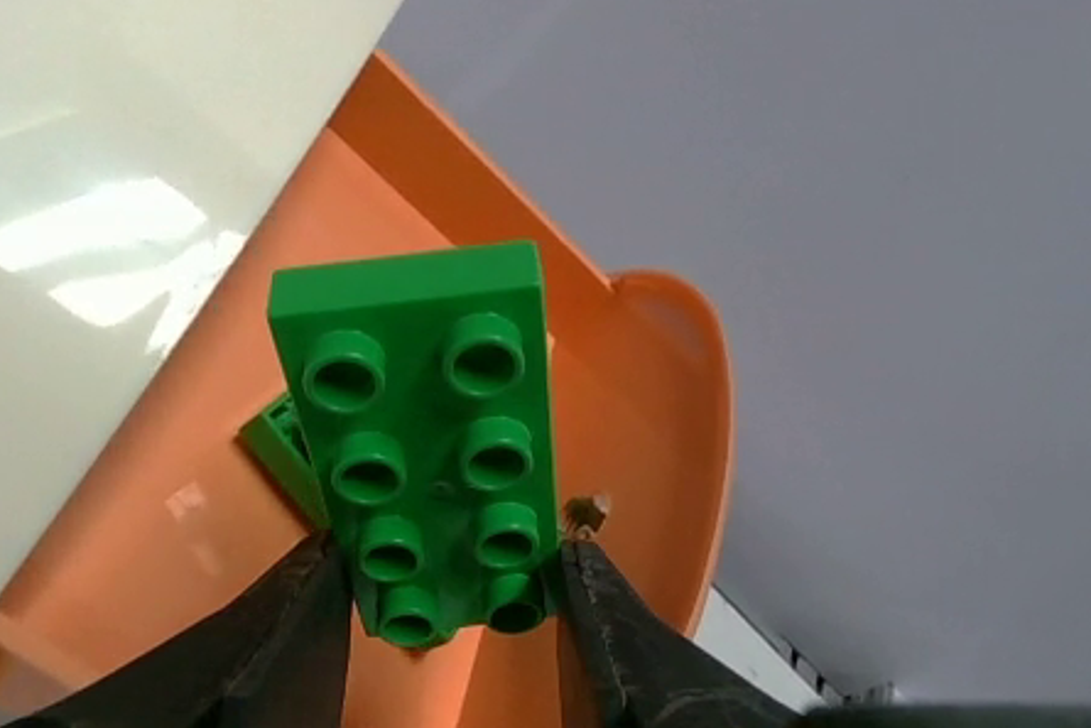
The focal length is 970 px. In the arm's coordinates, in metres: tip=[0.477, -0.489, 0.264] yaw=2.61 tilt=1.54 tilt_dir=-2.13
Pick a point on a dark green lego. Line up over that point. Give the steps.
Dark green lego: pixel (413, 356)
Where the gripper would land: (454, 558)
Offset right in the image ≈ -0.032 m
Offset up in the image ≈ 0.000 m
Image right, in the arm's axes = (cos(yaw), sin(yaw)) = (cos(2.61), sin(2.61)) = (-0.862, 0.507)
Image up, in the arm's axes = (-sin(yaw), cos(yaw)) = (-0.507, -0.862)
Move = offset right × image right + offset up × image up = -0.032 × (-0.862, 0.507) + 0.000 × (-0.507, -0.862) = (0.028, -0.016) m
Target = tip + move = (0.477, -0.489) + (0.028, -0.016) = (0.505, -0.505) m
Length of the move = √(0.028² + (-0.016)²) = 0.032 m
Lined up before moving (within 0.02 m)? 0.032 ≥ 0.02, so no
